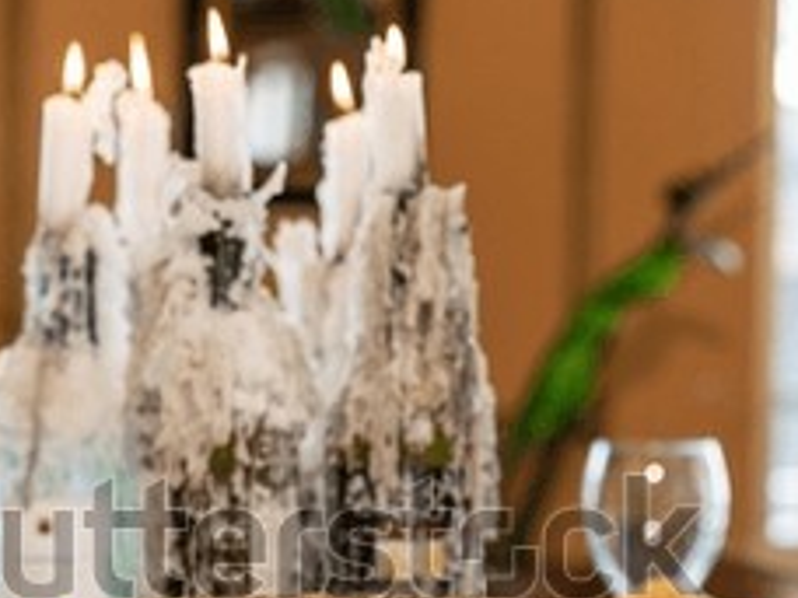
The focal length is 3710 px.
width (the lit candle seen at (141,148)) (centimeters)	2
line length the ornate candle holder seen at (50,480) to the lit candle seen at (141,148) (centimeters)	17
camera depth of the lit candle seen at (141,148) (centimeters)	172
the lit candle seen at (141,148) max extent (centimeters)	10
